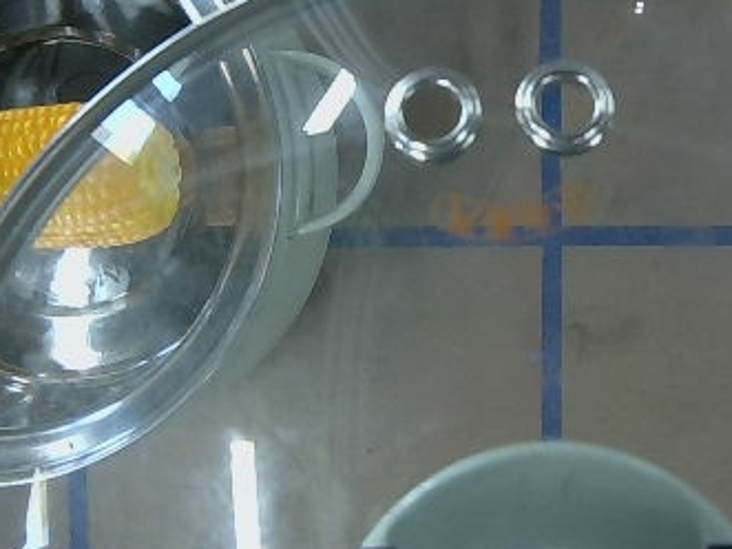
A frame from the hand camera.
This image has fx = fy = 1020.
**Question:** quick q: the surface at (67, 142) under 0.3m from the cam? True or false?
**Answer:** true

**Question:** How far into the scene is the surface at (370, 16), counting from the camera? Tell me briefly.
**Answer:** 0.198m from the camera.

**Question:** between the surface at (14, 173) and the surface at (299, 16) which is further from camera
Tell me briefly.
**Answer:** Looks like the surface at (14, 173).

**Question:** Depth-wise, which is further back, the surface at (691, 496) or the surface at (343, 18)? Tell me briefly.
**Answer:** The surface at (343, 18) is farther.

**Question:** From this vantage point, how far off is the surface at (100, 129)? Tell me briefly.
**Answer:** Looks like 0.193m.

**Question:** What's the 3D distance the surface at (67, 142) to the surface at (343, 18)? Tell me briefly.
**Answer:** They're about 0.056m apart.

